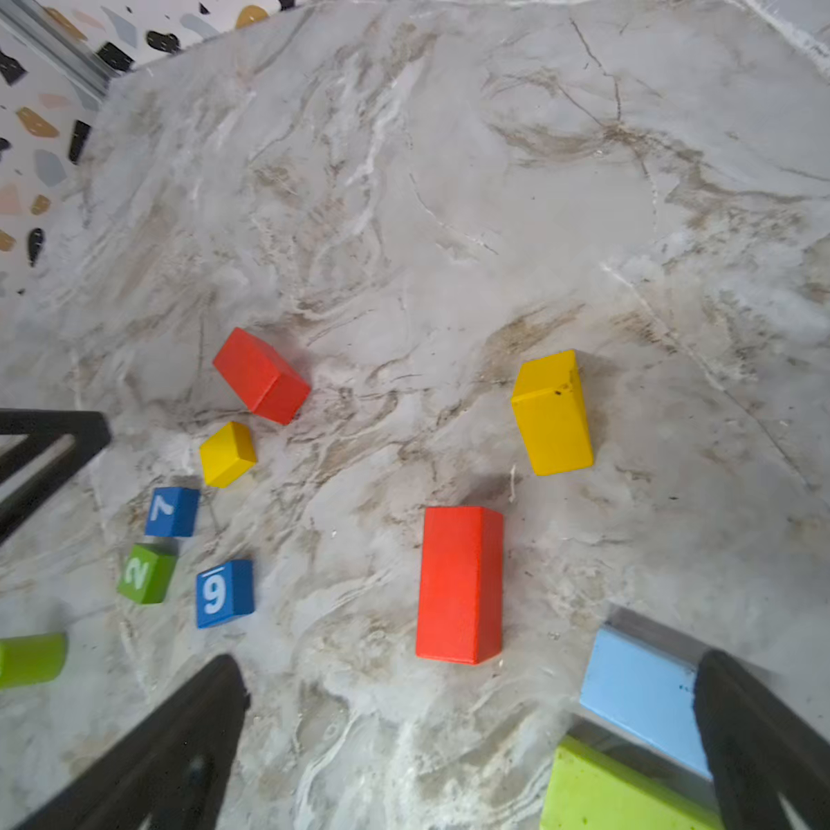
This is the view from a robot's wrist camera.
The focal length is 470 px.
From the camera's perspective, if the gripper moves sideways to knock the green numbered cube @ 150,566 aside, is the gripper side closest to the green numbered cube @ 150,566 its left or right? Answer in JSON. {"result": "left"}
Would a small pan to the right move the yellow block @ 546,393 closer to the edge of the picture? Answer in JSON. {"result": "no"}
Which way would you flick the green numbered cube @ 150,566, left or right from the camera's view, to shrink its gap to the lime cylinder @ 21,661? Answer in JSON. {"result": "left"}
If I tell the robot to shift its gripper leftward in the camera frame, will that help it reach the lime cylinder @ 21,661? Answer in JSON. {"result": "yes"}
If the photo were a map with north at the top, would the yellow block @ 546,393 be north of the lime cylinder @ 21,661? Answer in JSON. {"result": "yes"}
When the yellow block @ 546,393 is dragged toward the photo's centre, which side of it leads, right or left? Answer in JSON. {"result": "left"}
